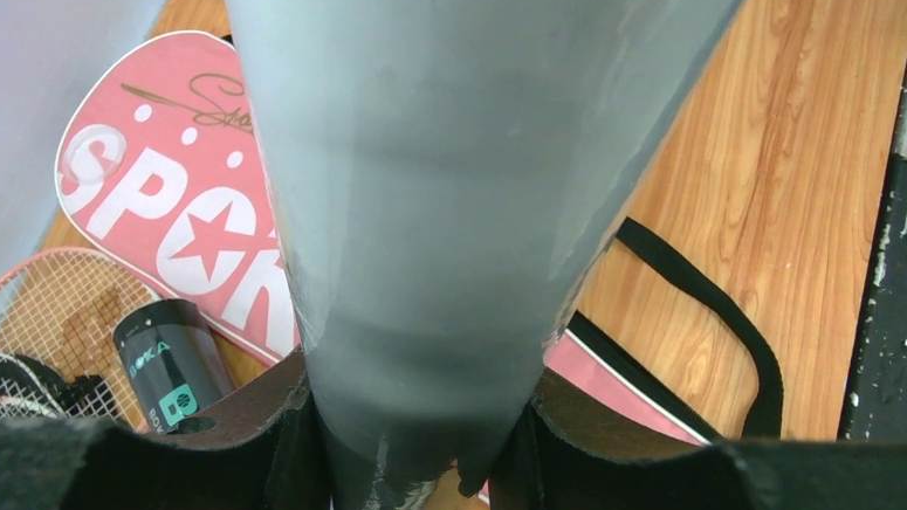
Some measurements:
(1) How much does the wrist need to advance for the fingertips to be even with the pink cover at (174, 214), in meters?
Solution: 0.257
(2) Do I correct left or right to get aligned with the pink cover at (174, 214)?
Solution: left
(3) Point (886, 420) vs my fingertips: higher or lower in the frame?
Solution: lower
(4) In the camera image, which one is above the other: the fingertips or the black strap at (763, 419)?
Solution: the fingertips
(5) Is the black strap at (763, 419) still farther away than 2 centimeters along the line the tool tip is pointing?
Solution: yes
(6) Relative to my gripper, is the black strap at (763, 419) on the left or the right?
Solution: right
